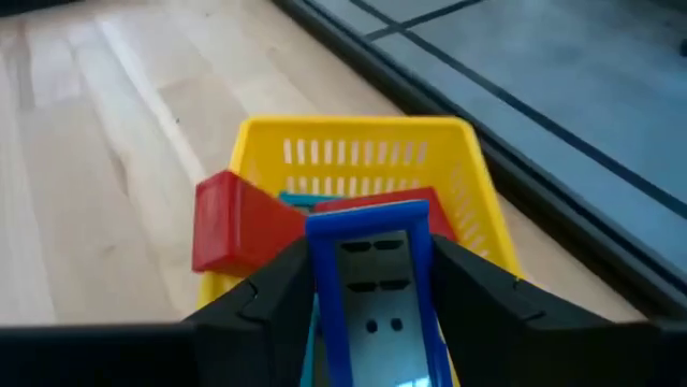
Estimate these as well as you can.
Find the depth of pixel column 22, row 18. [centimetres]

~33.5 cm

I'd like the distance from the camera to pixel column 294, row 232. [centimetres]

~14.4 cm

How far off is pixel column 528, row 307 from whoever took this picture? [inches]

~2.4 in

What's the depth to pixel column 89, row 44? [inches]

~12.3 in

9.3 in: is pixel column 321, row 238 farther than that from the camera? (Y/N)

N

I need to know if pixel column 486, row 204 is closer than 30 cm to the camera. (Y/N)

Y

